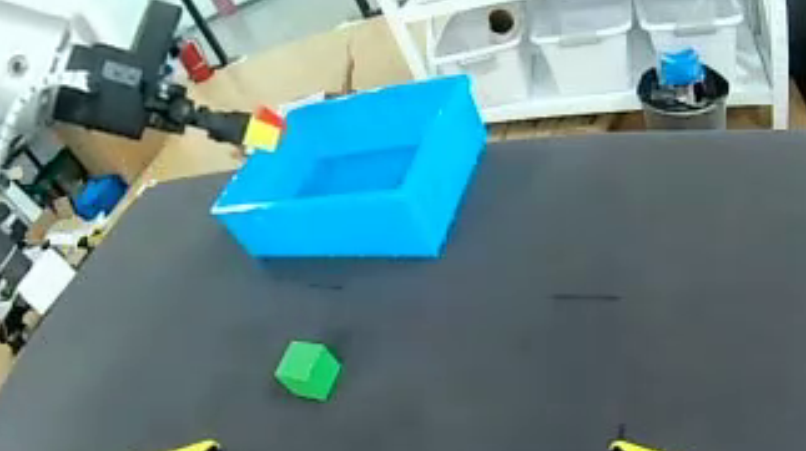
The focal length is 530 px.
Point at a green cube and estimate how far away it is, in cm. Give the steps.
Pixel: (310, 367)
Opposite edges: (277, 362), (337, 379)
Size in the image = √((337 − 277)² + (379 − 362)²) = 62 px
Actual size ≈ 4.5 cm
Depth = focal length × actual size ÷ size in the image = 530 × 4.5 ÷ 62 = 38.5 cm
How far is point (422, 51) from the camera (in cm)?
163.2
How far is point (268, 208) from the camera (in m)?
0.43
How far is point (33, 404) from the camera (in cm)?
51.0
